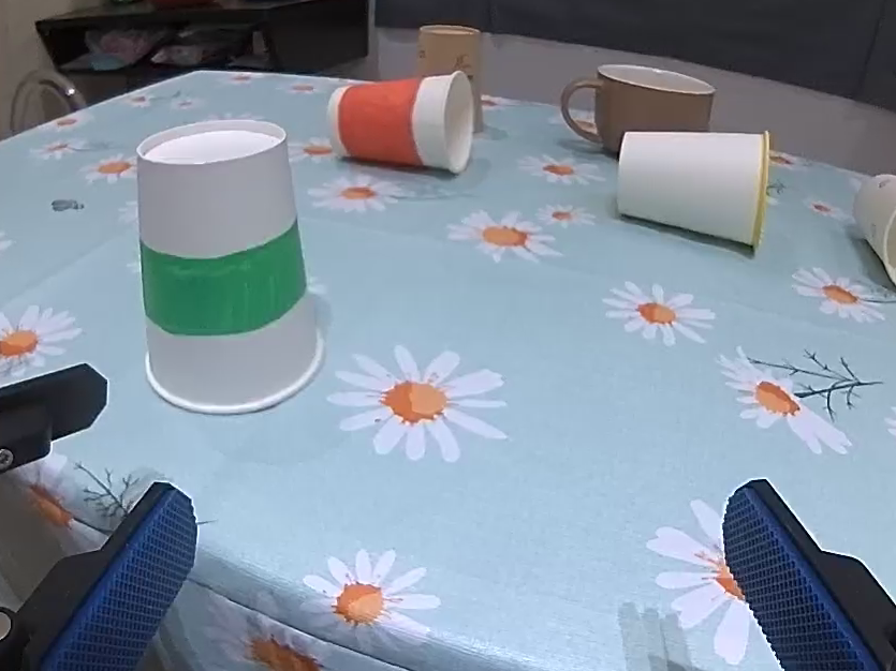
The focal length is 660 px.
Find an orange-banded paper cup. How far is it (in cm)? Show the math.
Position in the image: (396, 120)
Endpoints: (398, 164), (403, 79)
Span in the image = √((403 − 398)² + (164 − 79)²) = 85 px
Physical span ≈ 5.8 cm
Distance = focal length × physical span / span in the image = 660 × 5.8 / 85 = 45.0 cm
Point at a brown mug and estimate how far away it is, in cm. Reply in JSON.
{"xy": [634, 95], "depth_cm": 47.4}
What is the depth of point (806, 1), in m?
0.92
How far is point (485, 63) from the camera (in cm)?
118.5
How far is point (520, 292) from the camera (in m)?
0.32
